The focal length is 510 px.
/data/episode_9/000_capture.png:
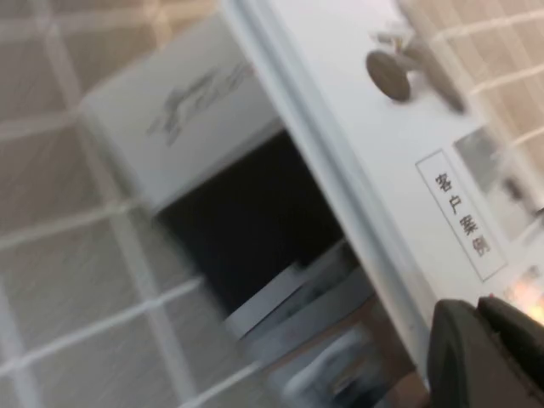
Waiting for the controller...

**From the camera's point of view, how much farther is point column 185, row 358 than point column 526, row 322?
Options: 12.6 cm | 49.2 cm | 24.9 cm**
12.6 cm

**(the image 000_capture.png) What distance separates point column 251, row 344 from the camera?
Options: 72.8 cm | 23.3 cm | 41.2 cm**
23.3 cm

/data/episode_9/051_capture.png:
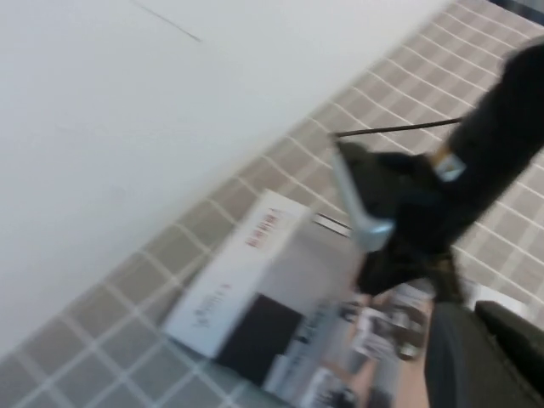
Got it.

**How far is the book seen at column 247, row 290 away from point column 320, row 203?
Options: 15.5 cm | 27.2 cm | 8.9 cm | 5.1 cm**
15.5 cm

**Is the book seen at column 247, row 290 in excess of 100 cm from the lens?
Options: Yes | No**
No

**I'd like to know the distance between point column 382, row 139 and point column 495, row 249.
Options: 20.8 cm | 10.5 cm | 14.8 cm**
20.8 cm

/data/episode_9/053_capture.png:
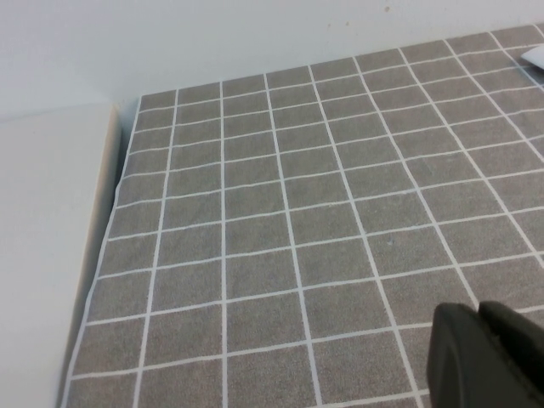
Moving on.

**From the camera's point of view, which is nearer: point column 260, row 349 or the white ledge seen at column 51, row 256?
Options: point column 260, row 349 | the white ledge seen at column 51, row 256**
point column 260, row 349

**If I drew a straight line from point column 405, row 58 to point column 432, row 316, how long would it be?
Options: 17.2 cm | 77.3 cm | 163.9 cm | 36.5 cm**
36.5 cm

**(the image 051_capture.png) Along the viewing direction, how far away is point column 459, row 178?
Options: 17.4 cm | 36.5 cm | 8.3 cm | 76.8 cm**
36.5 cm

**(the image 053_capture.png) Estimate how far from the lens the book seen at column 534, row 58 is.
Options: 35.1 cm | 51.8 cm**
51.8 cm

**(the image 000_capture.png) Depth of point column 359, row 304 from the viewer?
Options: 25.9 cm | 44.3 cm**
25.9 cm

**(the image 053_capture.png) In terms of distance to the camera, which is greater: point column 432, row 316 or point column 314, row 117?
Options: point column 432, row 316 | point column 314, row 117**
point column 314, row 117

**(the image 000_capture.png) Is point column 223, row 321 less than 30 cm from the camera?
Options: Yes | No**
Yes

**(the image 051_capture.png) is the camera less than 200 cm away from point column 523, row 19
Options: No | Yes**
Yes

